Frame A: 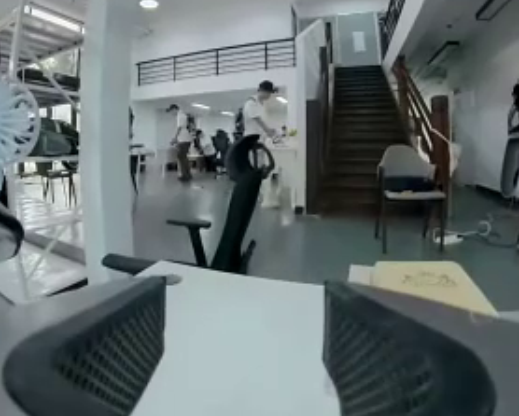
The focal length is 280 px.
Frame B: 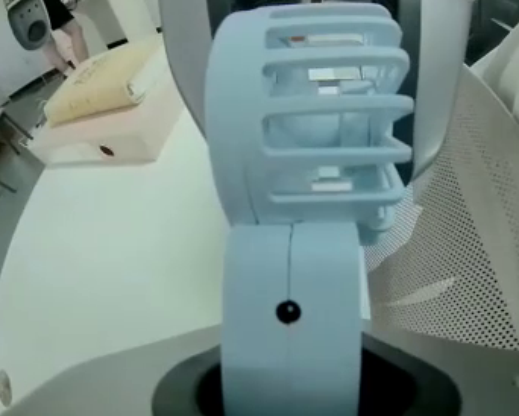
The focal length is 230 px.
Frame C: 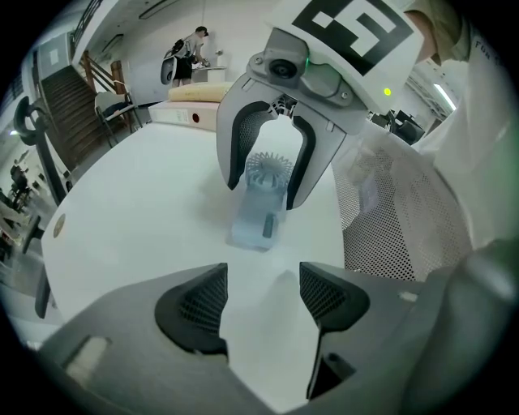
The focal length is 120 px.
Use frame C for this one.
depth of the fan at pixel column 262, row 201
0.5 ft
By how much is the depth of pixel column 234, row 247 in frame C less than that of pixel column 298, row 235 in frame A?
8.2 ft
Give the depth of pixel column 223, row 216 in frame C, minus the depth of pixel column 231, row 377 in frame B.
0.3 ft
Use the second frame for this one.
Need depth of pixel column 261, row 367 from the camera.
0.2 ft
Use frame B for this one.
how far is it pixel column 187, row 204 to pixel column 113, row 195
0.4 ft
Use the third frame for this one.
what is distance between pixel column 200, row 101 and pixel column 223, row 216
1.1 ft
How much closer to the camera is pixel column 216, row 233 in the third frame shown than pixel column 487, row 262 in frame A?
5.5 ft
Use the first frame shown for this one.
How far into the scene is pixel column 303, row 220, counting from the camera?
10.1 ft
